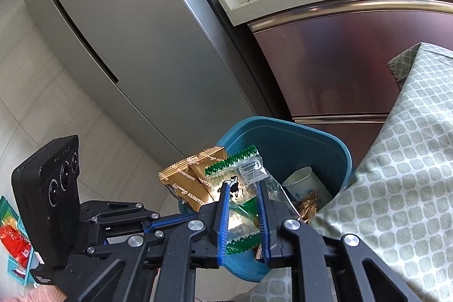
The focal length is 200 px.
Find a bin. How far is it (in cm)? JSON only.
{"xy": [287, 146], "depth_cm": 29.3}
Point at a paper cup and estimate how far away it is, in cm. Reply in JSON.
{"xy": [303, 182], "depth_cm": 28.0}
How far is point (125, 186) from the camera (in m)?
1.077
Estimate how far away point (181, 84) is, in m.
0.527
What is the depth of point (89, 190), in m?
0.878
